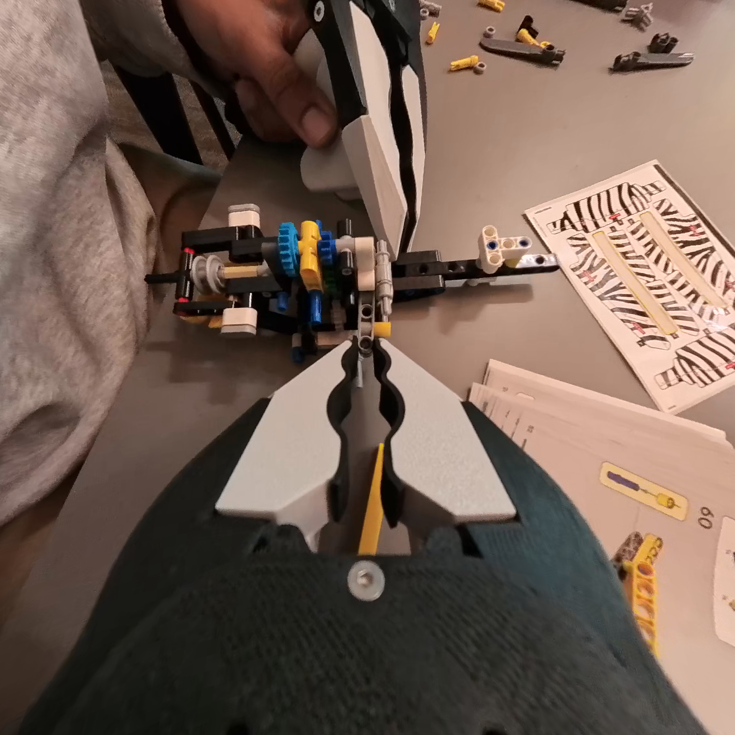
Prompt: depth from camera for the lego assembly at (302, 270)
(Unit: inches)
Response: It's roughly 5 inches from the lens.

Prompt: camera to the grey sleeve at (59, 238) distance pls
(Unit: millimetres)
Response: It's about 144 millimetres away.

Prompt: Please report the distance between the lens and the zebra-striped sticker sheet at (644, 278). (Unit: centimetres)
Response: The zebra-striped sticker sheet at (644, 278) sits about 19 centimetres away.

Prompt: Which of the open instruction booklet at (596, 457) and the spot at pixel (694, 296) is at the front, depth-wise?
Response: The nearer one is the open instruction booklet at (596, 457).

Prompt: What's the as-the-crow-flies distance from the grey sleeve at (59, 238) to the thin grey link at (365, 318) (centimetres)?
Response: Roughly 15 centimetres in a straight line.

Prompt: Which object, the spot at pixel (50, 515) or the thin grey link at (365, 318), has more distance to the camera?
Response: Probably the spot at pixel (50, 515).

